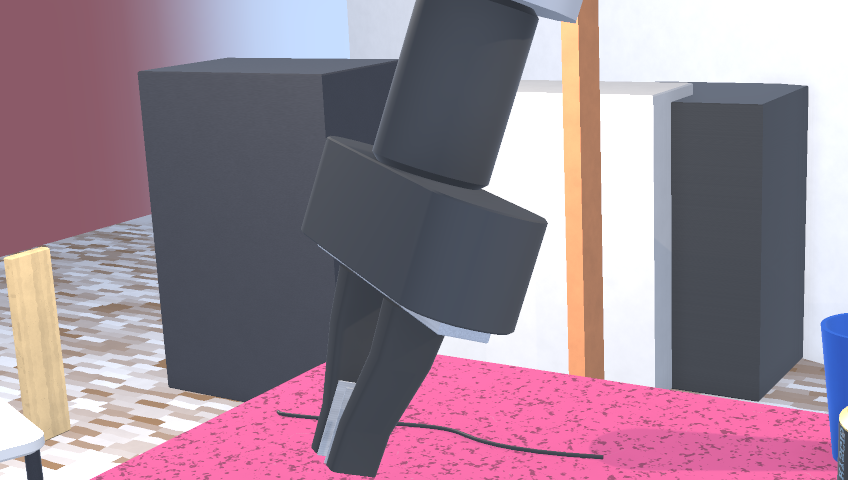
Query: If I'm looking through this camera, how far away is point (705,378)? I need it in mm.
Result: 3602 mm
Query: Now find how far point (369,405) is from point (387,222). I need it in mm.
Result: 79 mm
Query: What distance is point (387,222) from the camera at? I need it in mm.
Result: 504 mm
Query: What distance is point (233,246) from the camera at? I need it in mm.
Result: 3612 mm
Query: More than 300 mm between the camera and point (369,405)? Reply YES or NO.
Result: YES
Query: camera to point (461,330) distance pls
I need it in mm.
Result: 482 mm
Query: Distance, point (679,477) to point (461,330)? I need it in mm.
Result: 419 mm
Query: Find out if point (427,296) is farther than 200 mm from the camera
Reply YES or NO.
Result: YES
